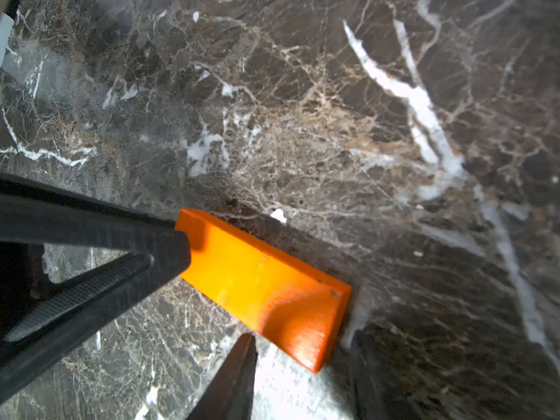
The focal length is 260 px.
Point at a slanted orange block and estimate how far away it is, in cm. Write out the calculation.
Location: (283, 298)
Edge pixels: (237, 317), (274, 247)
Apparent size = sqrt((274 - 237)**2 + (317 - 247)**2) = 79 px
True size ~ 3.1 cm
Depth = focal length * true size / apparent size = 260 * 3.1 / 79 = 10.2 cm
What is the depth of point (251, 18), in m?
0.141
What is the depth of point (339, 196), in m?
0.108
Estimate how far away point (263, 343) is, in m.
0.115
